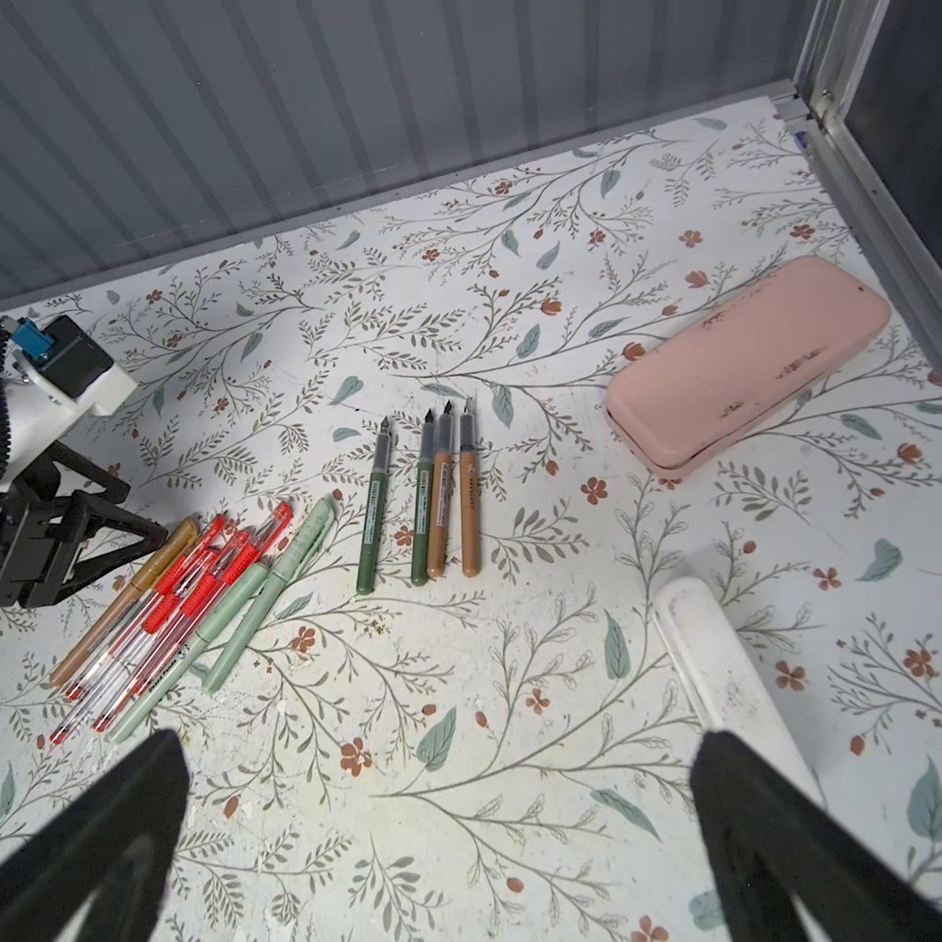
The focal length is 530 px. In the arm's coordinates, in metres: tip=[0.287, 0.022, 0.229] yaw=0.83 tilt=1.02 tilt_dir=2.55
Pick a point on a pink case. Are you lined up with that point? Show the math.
Pink case: at (746, 368)
Spot straight below the gripper: (546, 789)
Error right in the image ≈ 0.139 m
Error up in the image ≈ 0.204 m
Image right, in the arm's axes = (cos(yaw), sin(yaw)) = (cos(0.83), sin(0.83)) = (0.675, 0.738)
Image up, in the arm's axes = (-sin(yaw), cos(yaw)) = (-0.738, 0.675)
Move = error right × image right + error up × image up = 0.139 × (0.675, 0.738) + 0.204 × (-0.738, 0.675) = (-0.057, 0.240) m
Target = tip + move = (0.287, 0.022) + (-0.057, 0.240) = (0.230, 0.262) m
Length of the move = √((-0.057)² + 0.240²) = 0.247 m
Lined up (within 0.02 m)? 0.247 ≥ 0.02, so no
